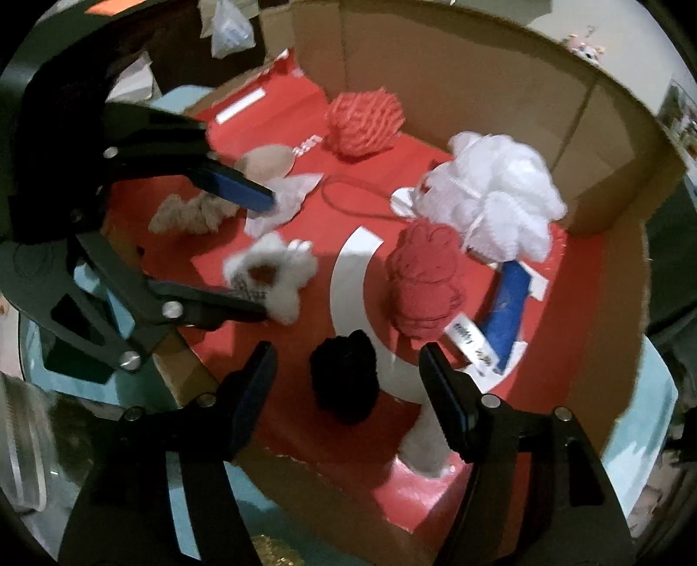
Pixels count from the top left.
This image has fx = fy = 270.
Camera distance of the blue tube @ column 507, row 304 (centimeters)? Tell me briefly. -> I'd say 13.2 cm.
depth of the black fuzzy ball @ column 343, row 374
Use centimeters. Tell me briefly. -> The black fuzzy ball @ column 343, row 374 sits about 10.9 cm away.
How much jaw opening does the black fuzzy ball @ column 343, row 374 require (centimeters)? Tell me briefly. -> I'd put it at 3.0 cm.
